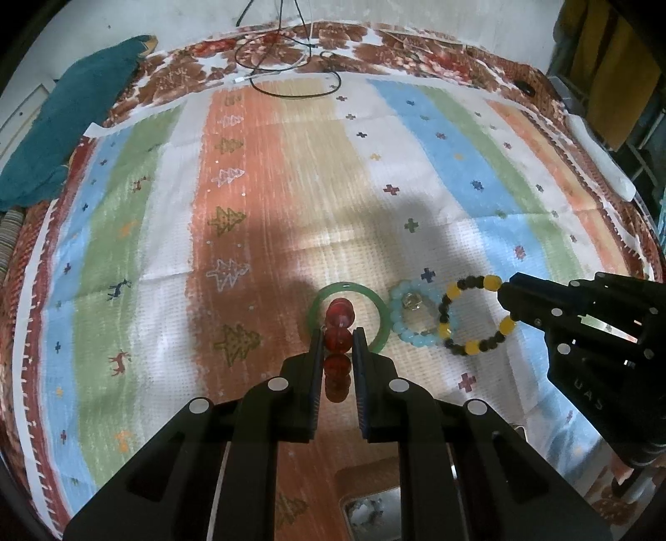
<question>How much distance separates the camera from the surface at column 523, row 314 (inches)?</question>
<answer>4.7</answer>
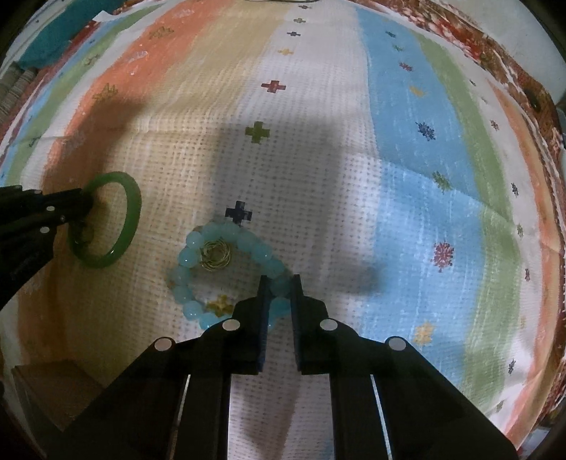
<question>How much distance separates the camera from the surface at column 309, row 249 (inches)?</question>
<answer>4.9</answer>
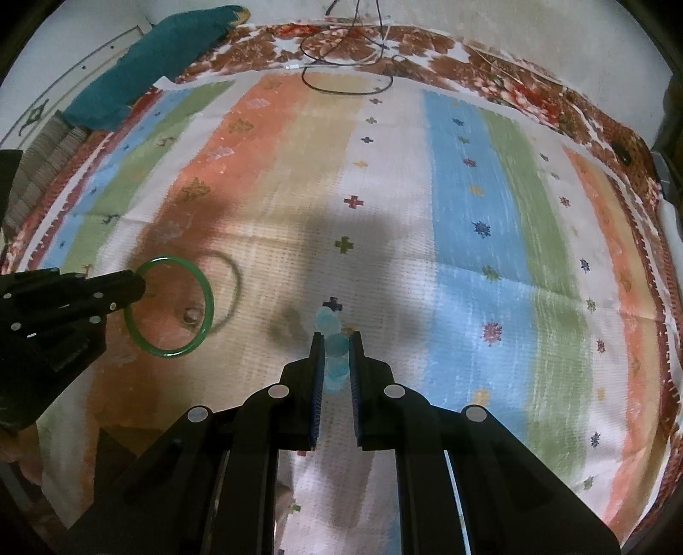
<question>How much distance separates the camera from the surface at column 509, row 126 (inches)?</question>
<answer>14.3</answer>
